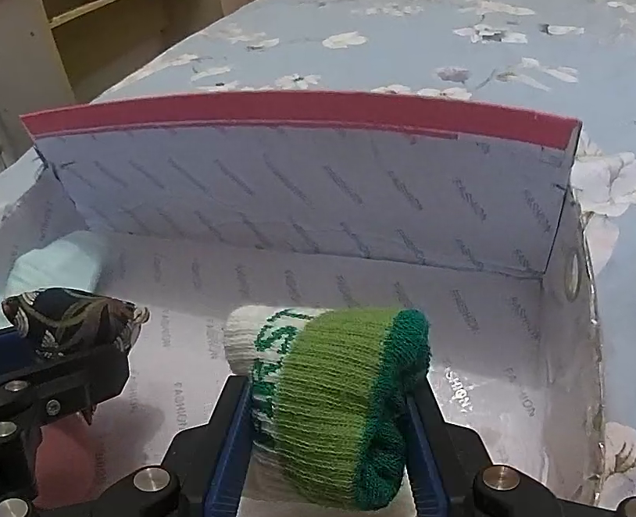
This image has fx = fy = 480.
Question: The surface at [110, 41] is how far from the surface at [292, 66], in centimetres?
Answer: Approximately 163.7 centimetres.

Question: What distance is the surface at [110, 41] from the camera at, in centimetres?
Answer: 171.8 centimetres from the camera.

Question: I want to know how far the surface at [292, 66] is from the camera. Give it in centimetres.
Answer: Its depth is about 49.3 centimetres.

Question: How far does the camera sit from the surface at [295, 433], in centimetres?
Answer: The depth is 10.0 centimetres.

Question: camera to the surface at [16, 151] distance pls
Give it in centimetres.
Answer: I'd estimate 136.0 centimetres.

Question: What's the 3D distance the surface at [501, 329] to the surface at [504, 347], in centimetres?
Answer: It comes to 0.9 centimetres.

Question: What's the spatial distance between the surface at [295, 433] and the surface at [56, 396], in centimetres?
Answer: It's about 7.7 centimetres.

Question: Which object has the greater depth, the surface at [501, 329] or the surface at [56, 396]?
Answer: The surface at [501, 329] is more distant.

